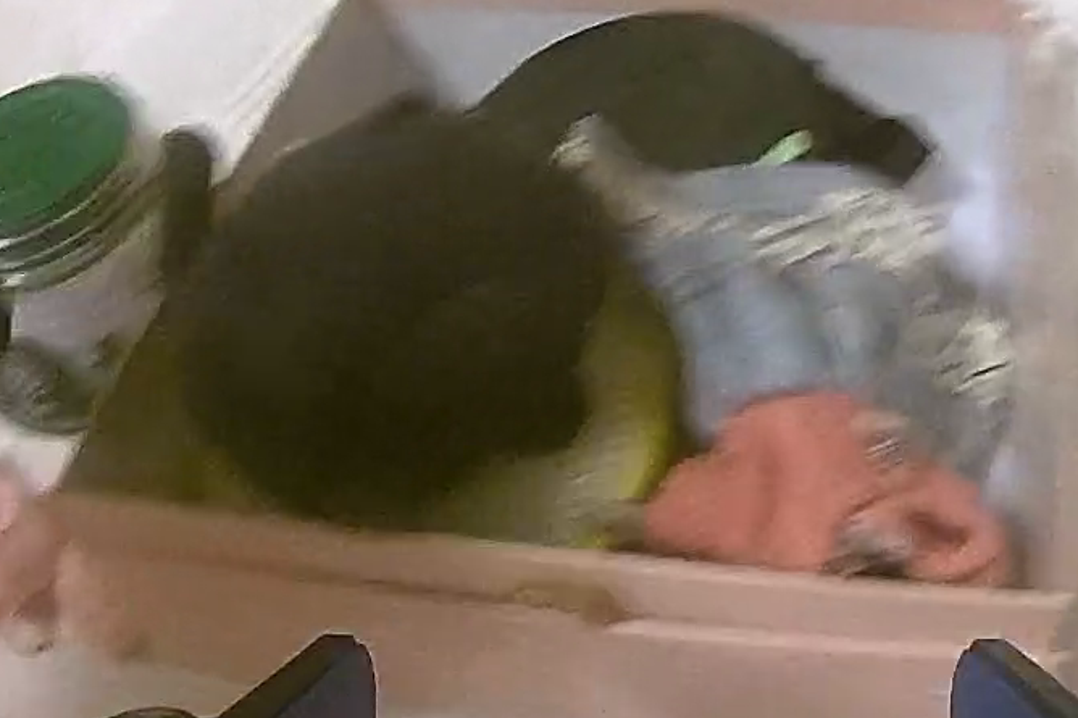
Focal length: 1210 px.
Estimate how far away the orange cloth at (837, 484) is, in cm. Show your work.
Real span ≈ 5.9 cm
Opposite edges: (672, 472), (981, 496)
Span in pixels = √((981 - 672)² + (496 - 472)²) = 310 px
Depth = focal length × real span / span in pixels = 1210 × 5.9 / 310 = 23.0 cm
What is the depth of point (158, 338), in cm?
24.5
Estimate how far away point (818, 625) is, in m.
0.200
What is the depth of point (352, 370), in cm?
20.2
